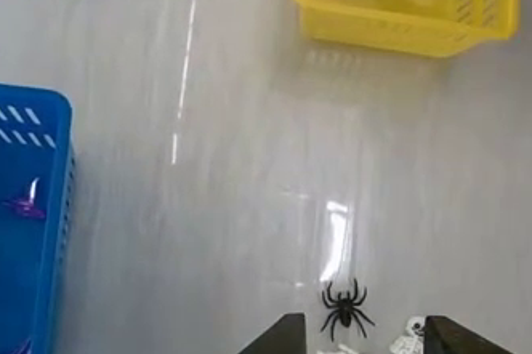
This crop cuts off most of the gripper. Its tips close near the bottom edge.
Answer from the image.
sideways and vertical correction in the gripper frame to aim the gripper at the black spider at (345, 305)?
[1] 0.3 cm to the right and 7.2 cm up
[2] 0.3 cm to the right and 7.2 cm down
[2] 0.3 cm to the right and 7.2 cm down
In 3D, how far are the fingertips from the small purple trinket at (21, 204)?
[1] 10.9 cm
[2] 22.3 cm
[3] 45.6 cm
[2] 22.3 cm
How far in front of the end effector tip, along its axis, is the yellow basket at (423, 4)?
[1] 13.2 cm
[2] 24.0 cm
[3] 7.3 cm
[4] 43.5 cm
[2] 24.0 cm
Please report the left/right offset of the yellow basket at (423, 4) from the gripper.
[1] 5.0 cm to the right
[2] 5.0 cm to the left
[1] 5.0 cm to the right
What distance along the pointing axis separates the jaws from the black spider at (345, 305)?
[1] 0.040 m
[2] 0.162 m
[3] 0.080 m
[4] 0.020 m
[2] 0.162 m
